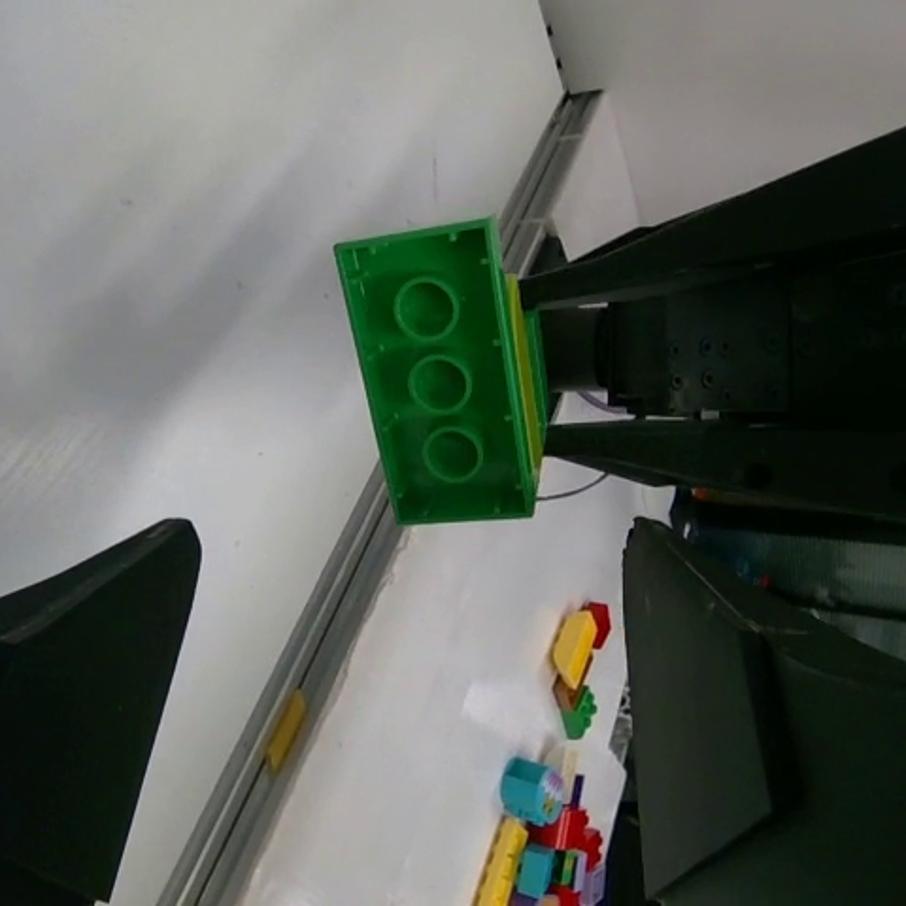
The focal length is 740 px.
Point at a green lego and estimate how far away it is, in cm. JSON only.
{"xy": [442, 331], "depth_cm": 14.8}
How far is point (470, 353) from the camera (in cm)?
15.1
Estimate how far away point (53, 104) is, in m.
0.25
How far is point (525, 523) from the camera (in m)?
0.59
